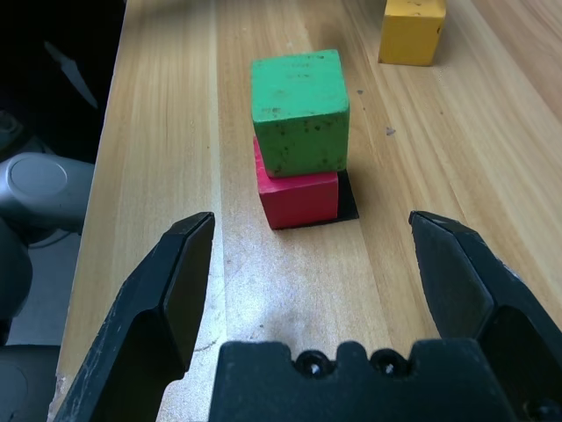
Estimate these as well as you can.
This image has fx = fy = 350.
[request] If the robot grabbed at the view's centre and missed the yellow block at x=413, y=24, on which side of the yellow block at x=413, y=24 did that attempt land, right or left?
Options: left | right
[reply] left
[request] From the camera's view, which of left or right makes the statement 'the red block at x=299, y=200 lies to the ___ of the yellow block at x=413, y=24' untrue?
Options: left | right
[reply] right
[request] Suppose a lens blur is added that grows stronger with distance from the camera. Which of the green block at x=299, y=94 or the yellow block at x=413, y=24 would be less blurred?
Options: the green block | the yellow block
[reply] the green block
